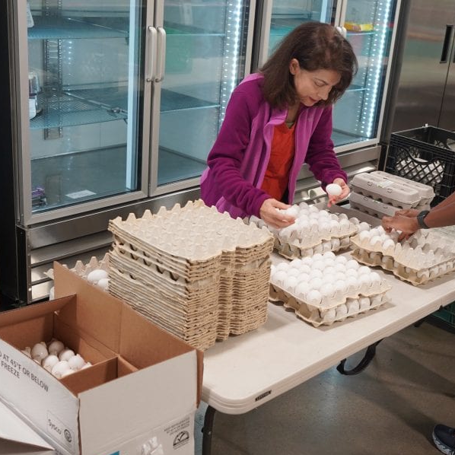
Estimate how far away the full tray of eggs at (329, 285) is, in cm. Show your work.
Edge pixels: (269, 299), (384, 278)
Actual size ~ 35.3 cm
Apparent size = sqrt((384 - 269)**2 + (299 - 278)**2) = 117 px
Focal length ~ 710 px
Distance from the camera = focal length * actual size / apparent size = 710 * 35.3 / 117 = 214.2 cm
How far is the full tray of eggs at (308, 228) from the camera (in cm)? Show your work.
Edge pixels: (249, 220), (368, 226)
Actual size ~ 41.8 cm
Apparent size = sqrt((368 - 249)**2 + (226 - 220)**2) = 119 px
Distance from the camera = focal length * actual size / apparent size = 710 * 41.8 / 119 = 249.4 cm
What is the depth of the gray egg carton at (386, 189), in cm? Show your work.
Edge pixels: (353, 177), (430, 202)
Actual size ~ 32.4 cm
Apparent size = sqrt((430 - 353)**2 + (202 - 177)**2) = 81 px
Distance from the camera = focal length * actual size / apparent size = 710 * 32.4 / 81 = 284.0 cm
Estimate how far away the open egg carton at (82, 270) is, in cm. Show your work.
Edge pixels: (44, 274), (109, 263)
Actual size ~ 19.9 cm
Apparent size = sqrt((109 - 44)**2 + (274 - 263)**2) = 66 px
Distance from the camera = focal length * actual size / apparent size = 710 * 19.9 / 66 = 214.1 cm
